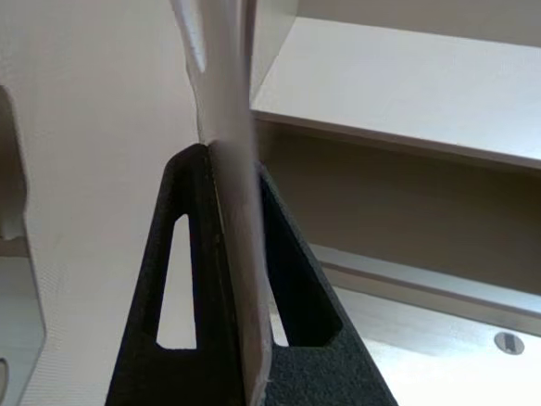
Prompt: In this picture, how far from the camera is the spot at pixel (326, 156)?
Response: 165.1 centimetres from the camera.

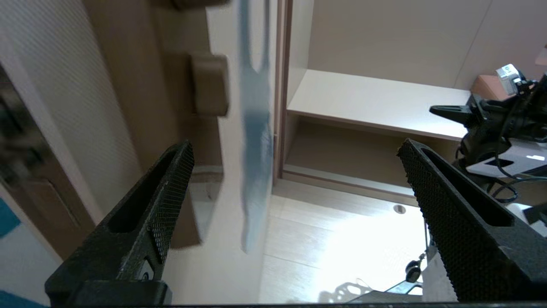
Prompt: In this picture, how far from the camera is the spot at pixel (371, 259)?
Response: 114.5 centimetres from the camera.

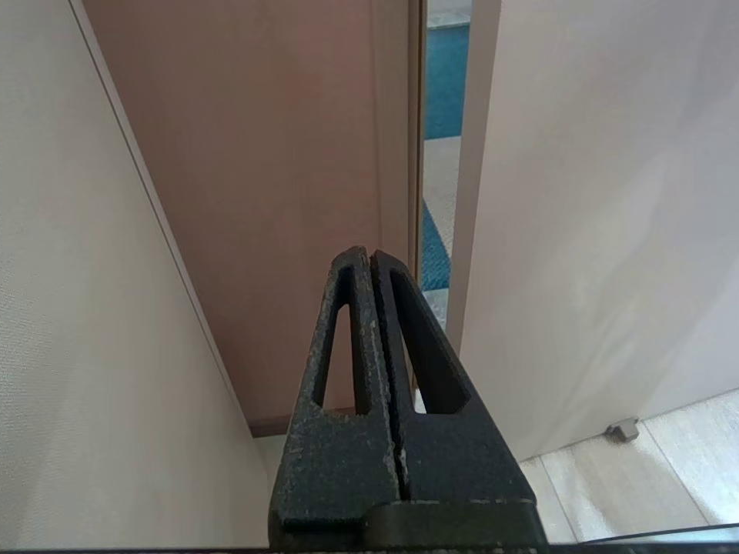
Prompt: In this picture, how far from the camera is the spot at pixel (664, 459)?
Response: 88.2 centimetres from the camera.

